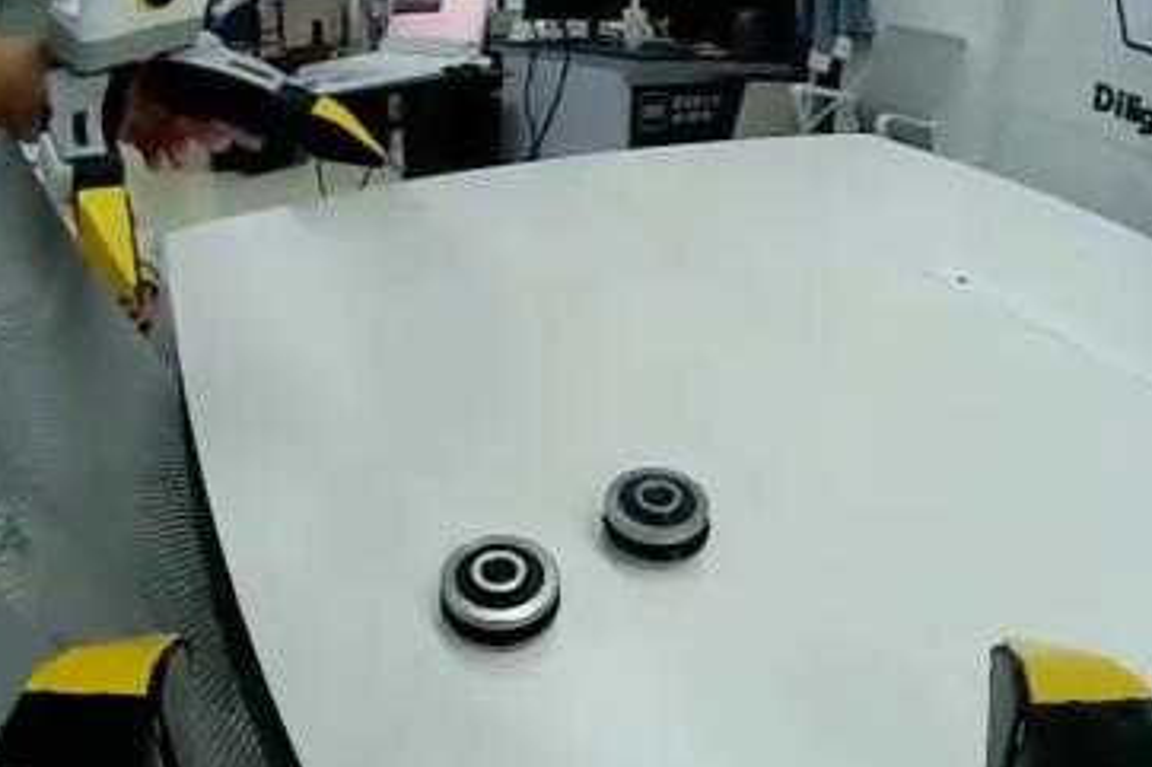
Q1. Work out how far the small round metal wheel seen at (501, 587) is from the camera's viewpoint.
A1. About 0.224 meters

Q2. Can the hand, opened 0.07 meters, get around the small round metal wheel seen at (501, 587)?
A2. Yes

